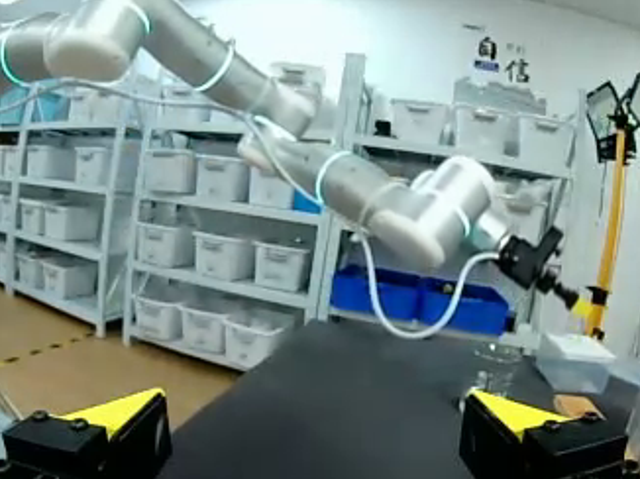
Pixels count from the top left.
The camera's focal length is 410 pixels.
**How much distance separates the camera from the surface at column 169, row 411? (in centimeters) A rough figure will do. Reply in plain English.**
From the viewpoint of this photo, the surface at column 169, row 411 is 169 cm away.

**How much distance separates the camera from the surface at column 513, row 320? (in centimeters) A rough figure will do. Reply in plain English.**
From the viewpoint of this photo, the surface at column 513, row 320 is 190 cm away.

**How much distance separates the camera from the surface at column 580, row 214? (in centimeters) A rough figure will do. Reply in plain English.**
From the viewpoint of this photo, the surface at column 580, row 214 is 213 cm away.

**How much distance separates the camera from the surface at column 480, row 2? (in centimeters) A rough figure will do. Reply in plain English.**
From the viewpoint of this photo, the surface at column 480, row 2 is 227 cm away.

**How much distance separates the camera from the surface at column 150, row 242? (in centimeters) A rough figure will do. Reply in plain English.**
From the viewpoint of this photo, the surface at column 150, row 242 is 224 cm away.

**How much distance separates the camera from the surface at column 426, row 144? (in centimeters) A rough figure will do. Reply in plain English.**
From the viewpoint of this photo, the surface at column 426, row 144 is 189 cm away.

